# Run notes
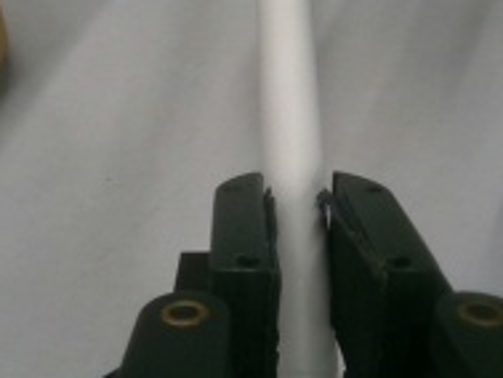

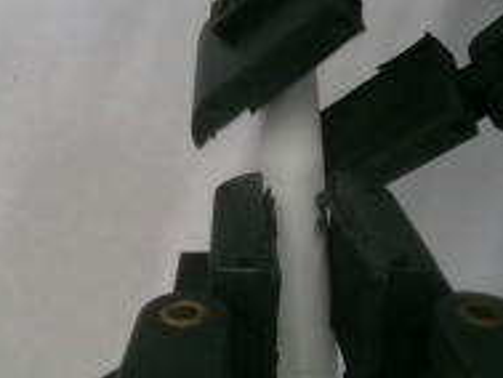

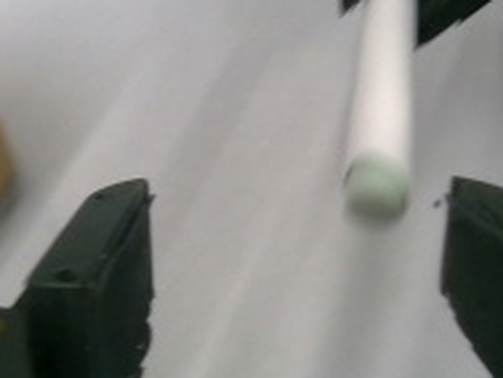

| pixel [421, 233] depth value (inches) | 8 |
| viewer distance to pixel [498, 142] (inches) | 8 |
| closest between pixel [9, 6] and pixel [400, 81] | pixel [400, 81] |
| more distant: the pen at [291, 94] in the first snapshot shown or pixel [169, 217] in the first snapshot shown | pixel [169, 217] in the first snapshot shown |
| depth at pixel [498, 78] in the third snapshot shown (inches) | 9 |
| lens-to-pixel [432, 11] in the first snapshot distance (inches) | 8 |
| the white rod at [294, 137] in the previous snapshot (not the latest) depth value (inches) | 4 |
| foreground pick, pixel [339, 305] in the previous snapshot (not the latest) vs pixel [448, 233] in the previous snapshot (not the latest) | pixel [339, 305] in the previous snapshot (not the latest) |
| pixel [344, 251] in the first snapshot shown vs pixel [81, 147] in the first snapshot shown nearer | pixel [344, 251] in the first snapshot shown |
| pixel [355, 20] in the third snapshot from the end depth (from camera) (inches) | 8 |
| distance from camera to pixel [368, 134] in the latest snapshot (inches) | 5 |
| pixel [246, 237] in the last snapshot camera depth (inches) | 7 |
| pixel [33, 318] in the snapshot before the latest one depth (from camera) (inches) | 6 |
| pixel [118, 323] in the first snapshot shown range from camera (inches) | 6 |
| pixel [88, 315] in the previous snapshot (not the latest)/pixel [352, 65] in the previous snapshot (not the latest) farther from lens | pixel [352, 65] in the previous snapshot (not the latest) |
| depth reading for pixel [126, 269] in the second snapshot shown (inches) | 7 |
